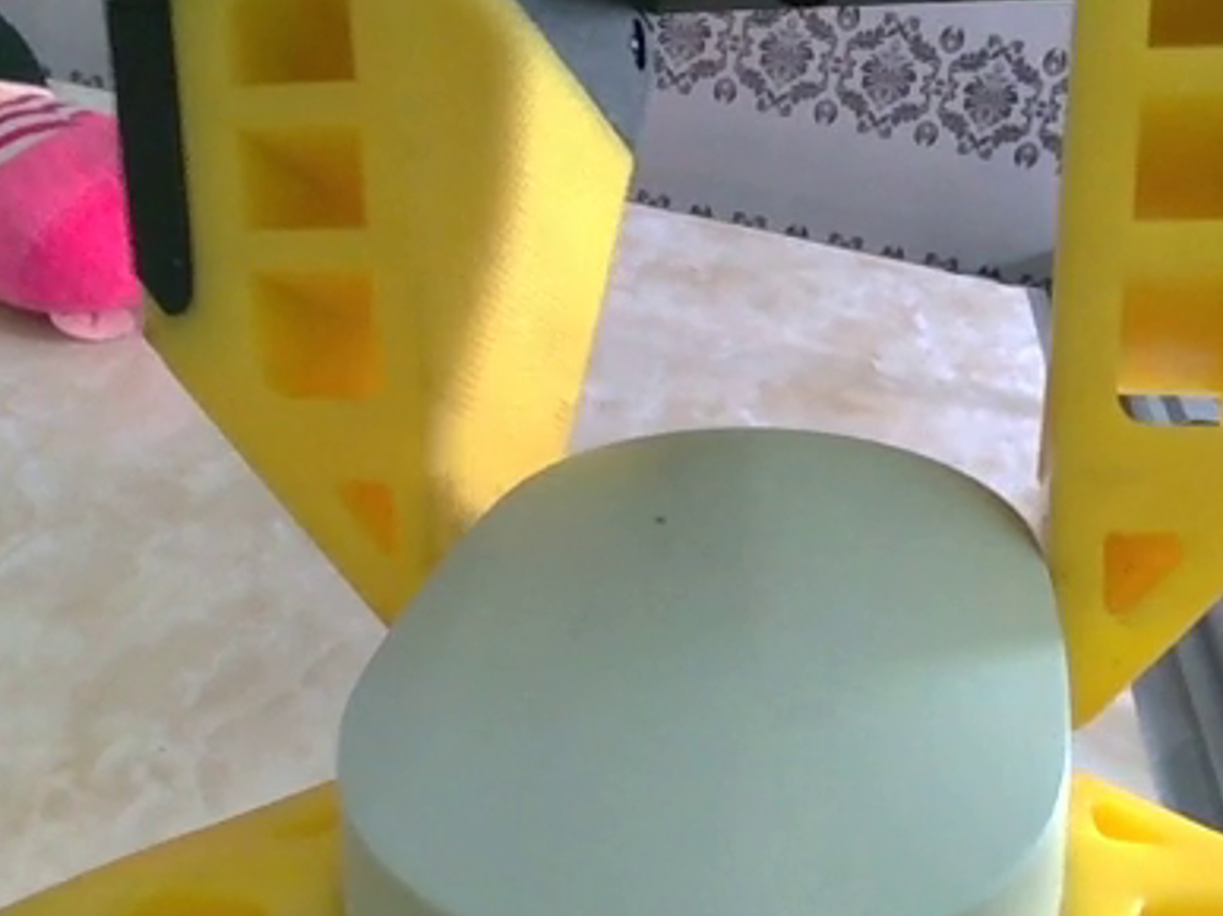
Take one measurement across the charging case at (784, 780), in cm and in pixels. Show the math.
Real span ≈ 3.8 cm
Endpoints: (339, 780), (1066, 780)
Span in the image = 1066 - 339 = 727 px
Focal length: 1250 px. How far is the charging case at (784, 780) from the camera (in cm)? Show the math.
Distance = focal length × real span / span in the image = 1250 × 3.8 / 727 = 6.5 cm
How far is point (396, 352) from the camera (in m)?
0.095
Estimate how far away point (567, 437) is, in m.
0.122
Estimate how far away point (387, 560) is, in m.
0.097
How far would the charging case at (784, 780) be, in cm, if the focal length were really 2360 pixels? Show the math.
Distance = focal length × real span / span in the image = 2360 × 3.8 / 727 = 12.3 cm
